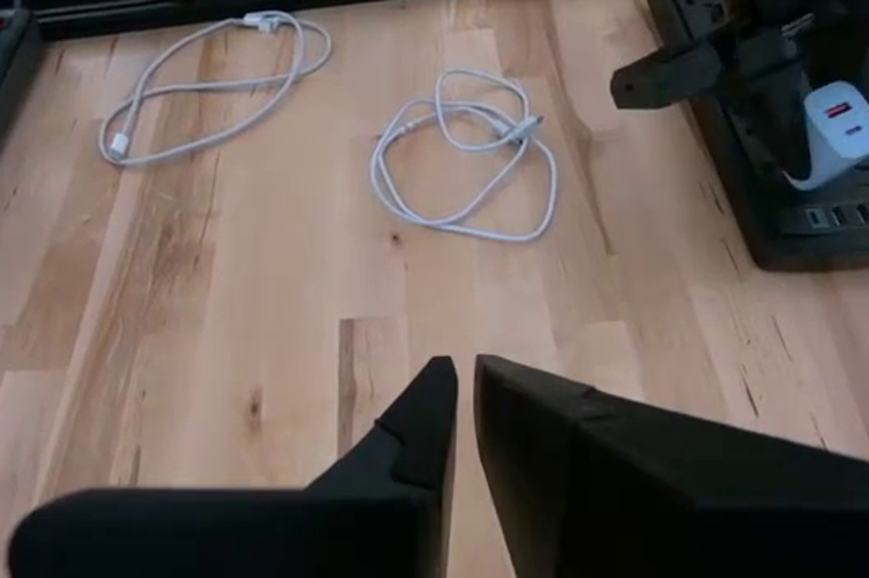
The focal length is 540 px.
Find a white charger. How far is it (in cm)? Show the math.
Pixel: (846, 132)
Opposite edges: (804, 102), (848, 170)
Apparent span = sqrt((848 - 804)**2 + (170 - 102)**2) = 81 px
Real span ~ 4.3 cm
Distance = focal length * real span / apparent span = 540 * 4.3 / 81 = 28.7 cm
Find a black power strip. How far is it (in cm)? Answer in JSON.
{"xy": [855, 224], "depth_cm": 31.0}
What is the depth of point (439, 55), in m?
0.460
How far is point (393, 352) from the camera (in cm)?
32.8
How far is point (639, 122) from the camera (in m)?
0.401
